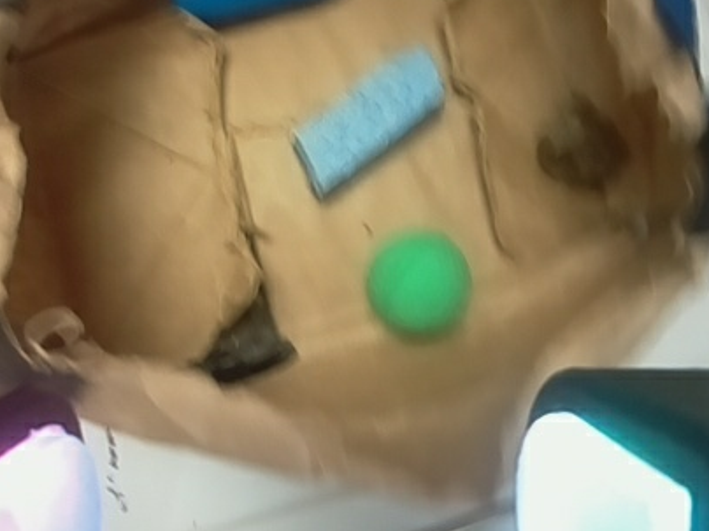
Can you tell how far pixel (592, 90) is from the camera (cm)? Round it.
26
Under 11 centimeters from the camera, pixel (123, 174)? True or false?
False
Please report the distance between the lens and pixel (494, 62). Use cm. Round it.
26
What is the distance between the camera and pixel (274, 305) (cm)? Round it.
25
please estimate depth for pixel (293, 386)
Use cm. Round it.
24
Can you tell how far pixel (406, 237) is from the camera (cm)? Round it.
23
